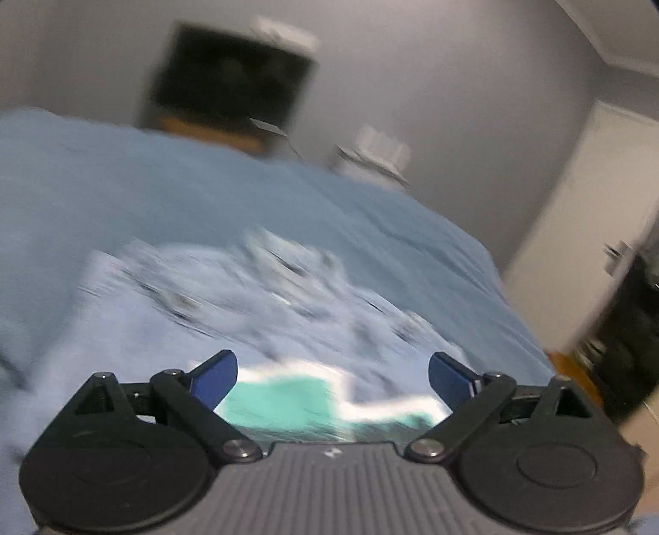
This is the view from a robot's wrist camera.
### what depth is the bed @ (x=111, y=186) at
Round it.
0.5 m

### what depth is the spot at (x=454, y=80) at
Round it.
1.9 m

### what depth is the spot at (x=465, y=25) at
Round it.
1.7 m

